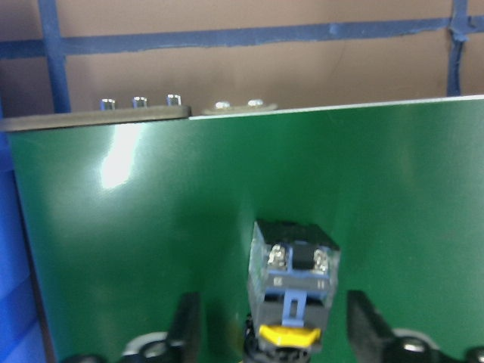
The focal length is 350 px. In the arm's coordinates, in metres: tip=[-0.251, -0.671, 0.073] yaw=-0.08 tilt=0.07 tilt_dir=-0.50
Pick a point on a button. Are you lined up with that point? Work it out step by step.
Button: at (293, 280)
Where the gripper would land: (271, 308)
Error right in the image ≈ 0.006 m
Error up in the image ≈ 0.024 m
Image right, in the arm's axes = (cos(yaw), sin(yaw)) = (cos(-0.08), sin(-0.08)) = (0.997, -0.080)
Image up, in the arm's axes = (-sin(yaw), cos(yaw)) = (0.080, 0.997)
Move = error right × image right + error up × image up = 0.006 × (0.997, -0.080) + 0.024 × (0.080, 0.997) = (0.008, 0.023) m
Goal = tip + move = (-0.251, -0.671) + (0.008, 0.023) = (-0.243, -0.648) m
Length of the move = √(0.008² + 0.023²) = 0.024 m
Lined up (within 0.02 m)? 0.024 ≥ 0.02, so no
